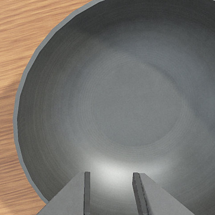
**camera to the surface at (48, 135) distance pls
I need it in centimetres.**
25.2

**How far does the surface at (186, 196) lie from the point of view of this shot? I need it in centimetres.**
27.2

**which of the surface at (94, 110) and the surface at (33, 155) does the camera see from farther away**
surface at (94, 110)

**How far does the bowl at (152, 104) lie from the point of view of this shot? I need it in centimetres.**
27.7

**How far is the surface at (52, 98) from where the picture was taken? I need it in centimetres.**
24.8

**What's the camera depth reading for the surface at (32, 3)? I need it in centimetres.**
24.5

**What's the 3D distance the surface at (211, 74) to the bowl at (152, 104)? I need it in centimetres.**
5.7

